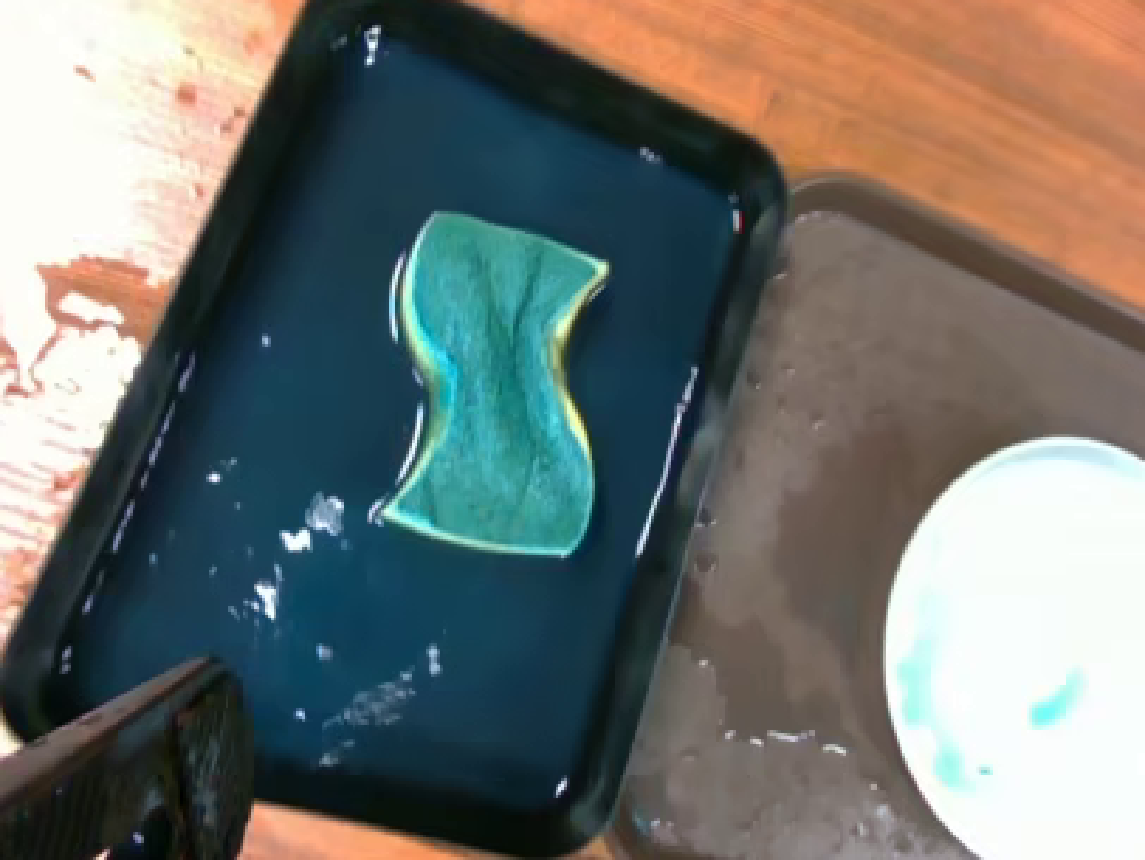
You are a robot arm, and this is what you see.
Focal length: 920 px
1. how big is the black tray at (229, 441) lengthwise
Say it as you would aloud.
twenty-seven centimetres
2. To pick up the black tray at (229, 441), how wide is it across? Say it as you would aloud.
nineteen centimetres
